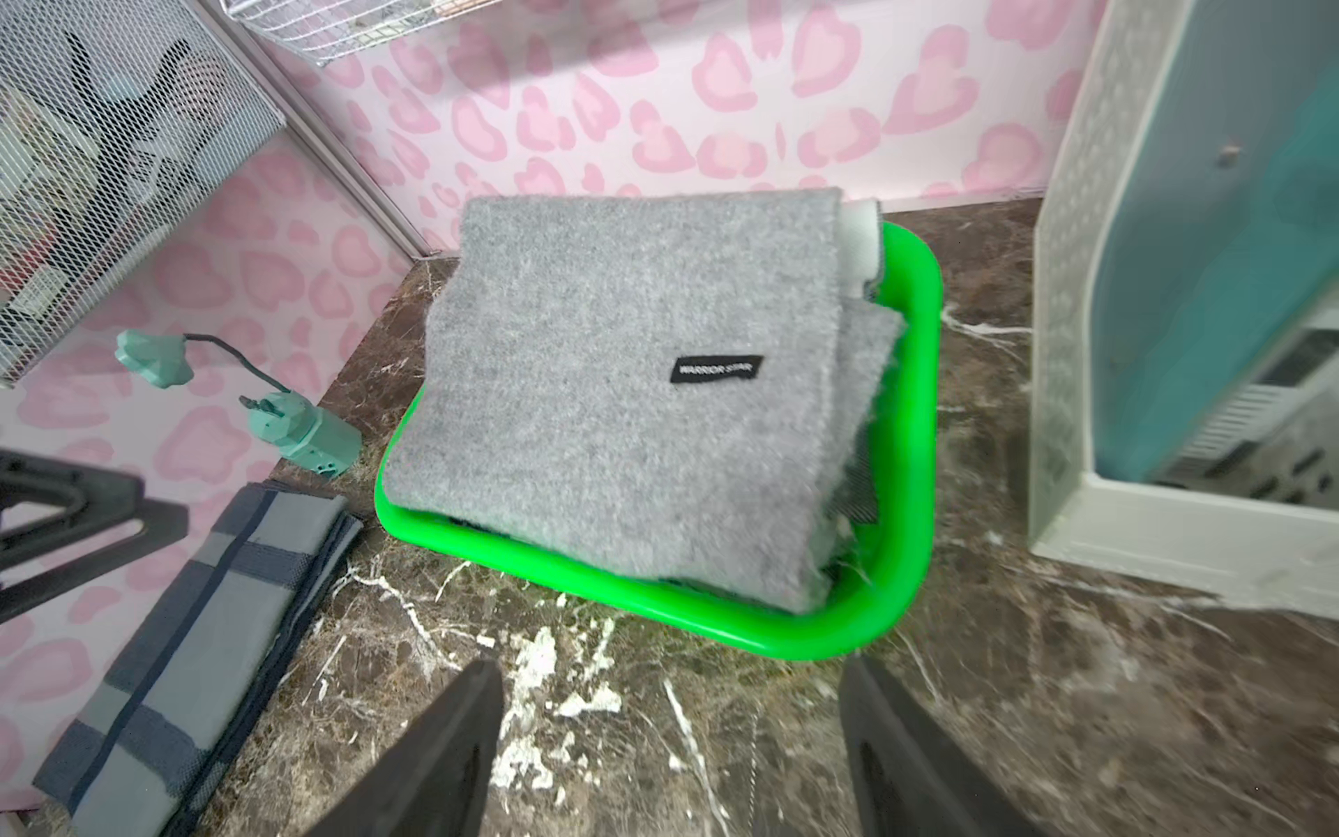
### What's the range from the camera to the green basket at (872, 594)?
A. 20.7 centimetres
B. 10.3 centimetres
A. 20.7 centimetres

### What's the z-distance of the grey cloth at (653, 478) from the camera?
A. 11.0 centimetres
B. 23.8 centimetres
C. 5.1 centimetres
B. 23.8 centimetres

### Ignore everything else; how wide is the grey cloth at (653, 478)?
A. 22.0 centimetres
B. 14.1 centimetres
A. 22.0 centimetres

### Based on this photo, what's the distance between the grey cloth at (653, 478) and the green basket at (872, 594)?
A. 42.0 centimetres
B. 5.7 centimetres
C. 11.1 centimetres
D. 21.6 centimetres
C. 11.1 centimetres

